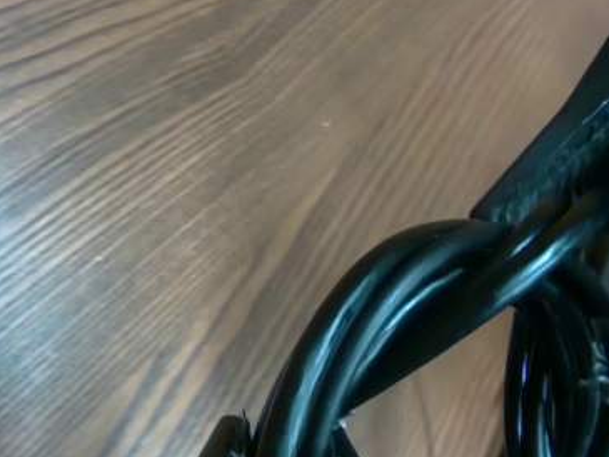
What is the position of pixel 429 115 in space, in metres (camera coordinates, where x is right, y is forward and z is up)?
(0.087, 0.384, 0.078)

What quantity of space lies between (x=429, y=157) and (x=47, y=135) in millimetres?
241

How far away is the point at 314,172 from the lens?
308 mm

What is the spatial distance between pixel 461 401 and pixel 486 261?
26.3 centimetres

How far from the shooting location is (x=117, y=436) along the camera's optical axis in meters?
0.210

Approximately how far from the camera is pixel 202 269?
25.1cm

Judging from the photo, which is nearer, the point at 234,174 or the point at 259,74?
the point at 234,174

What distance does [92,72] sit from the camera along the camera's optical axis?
245 millimetres

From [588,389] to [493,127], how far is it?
0.347 meters

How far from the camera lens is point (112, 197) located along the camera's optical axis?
235mm

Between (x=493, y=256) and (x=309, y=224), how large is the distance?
0.663 feet

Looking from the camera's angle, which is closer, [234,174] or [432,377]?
[234,174]

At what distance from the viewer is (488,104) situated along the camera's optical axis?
0.432 meters

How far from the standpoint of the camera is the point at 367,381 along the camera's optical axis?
0.083 metres

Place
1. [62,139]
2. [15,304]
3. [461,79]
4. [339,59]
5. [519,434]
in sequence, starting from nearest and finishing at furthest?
[519,434] → [15,304] → [62,139] → [339,59] → [461,79]

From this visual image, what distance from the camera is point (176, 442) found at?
22.2 cm

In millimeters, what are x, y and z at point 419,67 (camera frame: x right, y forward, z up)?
(81, 390, 113)

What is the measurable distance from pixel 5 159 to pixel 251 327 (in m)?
0.128

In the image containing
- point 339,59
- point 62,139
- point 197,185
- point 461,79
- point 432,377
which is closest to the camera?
point 62,139

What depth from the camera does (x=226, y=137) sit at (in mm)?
278

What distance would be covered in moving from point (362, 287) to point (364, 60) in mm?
299

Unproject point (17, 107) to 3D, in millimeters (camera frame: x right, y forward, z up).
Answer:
(-118, 221, 50)

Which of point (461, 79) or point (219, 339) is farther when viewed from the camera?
point (461, 79)
